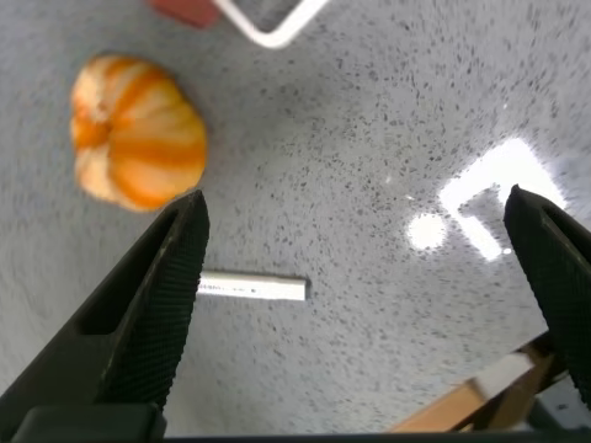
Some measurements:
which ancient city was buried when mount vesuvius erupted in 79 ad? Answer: the roman city of pompeii was buried, along with nearby herculaneum.
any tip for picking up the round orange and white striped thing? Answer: grip it gently around its sides
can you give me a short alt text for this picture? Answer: gripper above a speckled countertop with small objects
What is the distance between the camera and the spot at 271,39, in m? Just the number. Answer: 0.239
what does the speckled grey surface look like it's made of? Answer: polished stone, maybe granite
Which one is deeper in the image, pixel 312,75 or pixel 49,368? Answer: pixel 312,75
